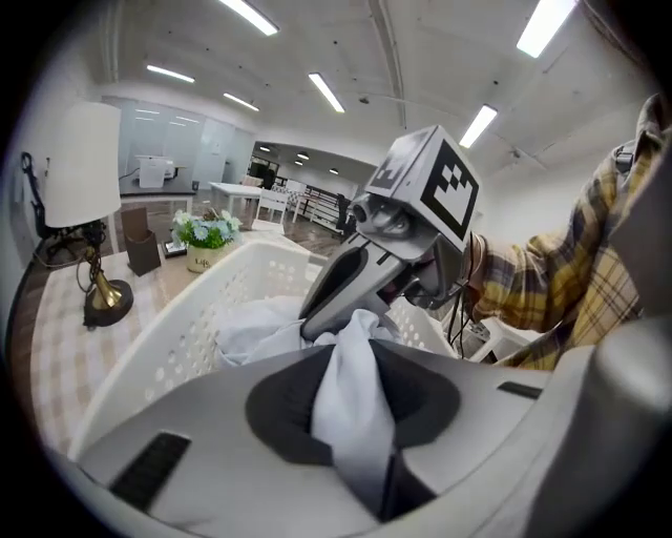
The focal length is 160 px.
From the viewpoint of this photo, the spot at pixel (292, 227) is 3.38 m away.
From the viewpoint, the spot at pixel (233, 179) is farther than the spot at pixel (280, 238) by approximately 3.55 m.
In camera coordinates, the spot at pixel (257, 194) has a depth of 1.76 m.
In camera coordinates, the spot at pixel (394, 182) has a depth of 0.10 m.
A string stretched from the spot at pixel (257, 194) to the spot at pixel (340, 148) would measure 3.09 m.
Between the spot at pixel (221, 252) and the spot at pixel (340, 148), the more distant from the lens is the spot at pixel (340, 148).
